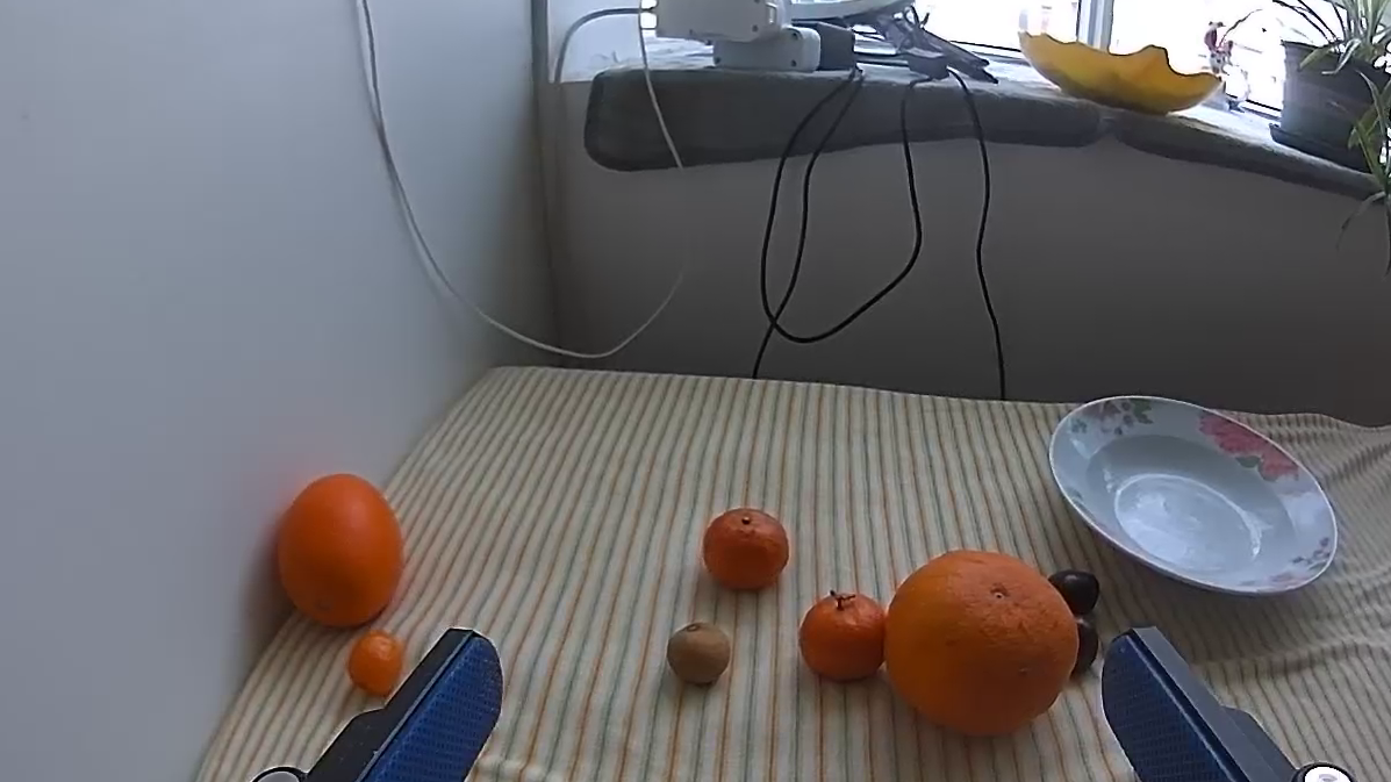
[request] What's the distance between the tiny orange fruit at (743, 547) and the floral plate at (1168, 479)? Round it. Say it as you would aloud.
[reply] Twenty-six centimetres.
[request] I need the width of the tiny orange fruit at (743, 547). Round it. Say it as you would aloud.
[reply] Four centimetres.
[request] I'd like the distance from the camera to the tiny orange fruit at (743, 547). Round it. Say it as you would aloud.
[reply] Thirty-one centimetres.
